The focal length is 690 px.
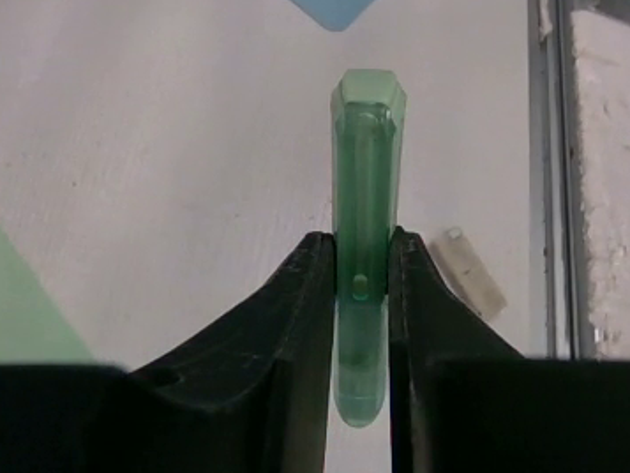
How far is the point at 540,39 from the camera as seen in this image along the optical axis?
503 millimetres

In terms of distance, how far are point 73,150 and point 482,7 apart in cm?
30.9

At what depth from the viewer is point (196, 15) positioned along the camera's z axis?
0.413 meters

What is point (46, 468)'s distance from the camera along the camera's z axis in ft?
0.115

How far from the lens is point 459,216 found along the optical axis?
421mm

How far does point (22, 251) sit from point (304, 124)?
16.6 cm

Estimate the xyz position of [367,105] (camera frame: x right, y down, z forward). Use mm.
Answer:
(10, -24, 122)

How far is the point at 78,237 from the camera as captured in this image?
1.138ft

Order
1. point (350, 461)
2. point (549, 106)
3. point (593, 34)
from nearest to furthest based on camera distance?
point (350, 461) → point (549, 106) → point (593, 34)

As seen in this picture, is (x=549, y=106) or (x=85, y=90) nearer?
(x=85, y=90)

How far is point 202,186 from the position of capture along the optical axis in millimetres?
376

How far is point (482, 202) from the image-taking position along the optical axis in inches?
16.94

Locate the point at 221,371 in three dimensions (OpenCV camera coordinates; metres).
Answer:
(-0.010, 0.015, 0.080)

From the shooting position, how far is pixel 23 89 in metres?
0.365

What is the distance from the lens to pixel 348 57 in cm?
43.8

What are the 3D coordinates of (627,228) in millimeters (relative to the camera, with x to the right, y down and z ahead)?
(214, -5, 453)

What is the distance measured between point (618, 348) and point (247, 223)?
0.786ft

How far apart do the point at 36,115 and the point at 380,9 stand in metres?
0.231

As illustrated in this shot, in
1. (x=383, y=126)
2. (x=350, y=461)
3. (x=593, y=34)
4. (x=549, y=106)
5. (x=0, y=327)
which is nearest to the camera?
(x=383, y=126)

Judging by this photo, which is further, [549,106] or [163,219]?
[549,106]

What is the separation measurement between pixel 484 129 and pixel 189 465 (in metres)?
0.426

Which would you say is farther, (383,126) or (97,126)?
(97,126)

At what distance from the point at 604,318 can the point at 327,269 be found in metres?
0.349
